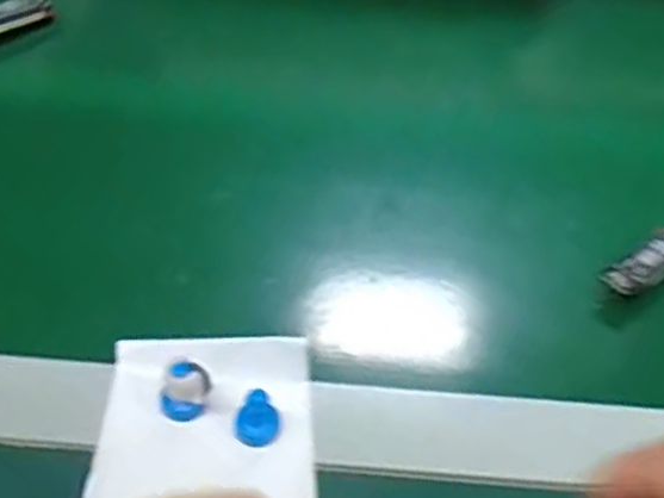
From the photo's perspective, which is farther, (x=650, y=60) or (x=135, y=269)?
(x=135, y=269)

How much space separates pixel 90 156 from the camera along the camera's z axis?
81.4 centimetres

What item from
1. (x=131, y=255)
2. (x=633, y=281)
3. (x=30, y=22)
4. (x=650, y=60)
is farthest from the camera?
(x=131, y=255)

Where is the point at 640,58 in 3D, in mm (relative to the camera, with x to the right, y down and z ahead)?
(273, -168, 737)

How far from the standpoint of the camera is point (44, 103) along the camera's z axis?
0.74 metres

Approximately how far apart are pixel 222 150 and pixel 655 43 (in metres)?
0.45

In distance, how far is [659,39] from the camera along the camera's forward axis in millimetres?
722

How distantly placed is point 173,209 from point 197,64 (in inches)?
6.55

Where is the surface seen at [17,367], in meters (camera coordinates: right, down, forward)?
(-0.139, 0.053, 0.379)

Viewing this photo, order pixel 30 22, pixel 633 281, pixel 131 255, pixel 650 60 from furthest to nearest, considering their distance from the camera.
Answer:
pixel 131 255
pixel 650 60
pixel 30 22
pixel 633 281

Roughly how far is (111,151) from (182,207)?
0.12m

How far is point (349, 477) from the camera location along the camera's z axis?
1.127 feet

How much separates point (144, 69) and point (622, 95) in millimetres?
453

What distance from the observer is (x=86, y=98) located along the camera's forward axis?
0.79 meters

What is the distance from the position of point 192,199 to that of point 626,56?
1.549ft

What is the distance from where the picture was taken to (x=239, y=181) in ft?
3.03

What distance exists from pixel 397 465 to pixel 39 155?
545 millimetres

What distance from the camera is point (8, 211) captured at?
0.78 metres

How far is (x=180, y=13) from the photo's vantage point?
0.79 meters

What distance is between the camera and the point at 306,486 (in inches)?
13.12

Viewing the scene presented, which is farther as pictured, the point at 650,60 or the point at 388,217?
the point at 388,217

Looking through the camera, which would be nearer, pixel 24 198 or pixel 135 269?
pixel 24 198

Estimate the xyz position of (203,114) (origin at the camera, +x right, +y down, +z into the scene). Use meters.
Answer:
(-0.133, -0.139, 0.877)
